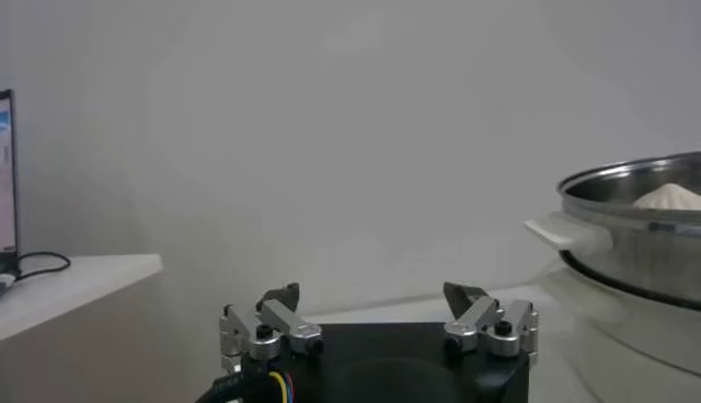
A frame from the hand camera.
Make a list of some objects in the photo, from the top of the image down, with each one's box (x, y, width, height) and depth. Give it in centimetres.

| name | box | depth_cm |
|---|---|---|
| laptop | [0, 90, 20, 205] | 50.5 |
| metal steamer pot | [526, 152, 175, 224] | 28.5 |
| black cable | [560, 251, 141, 60] | 36.4 |

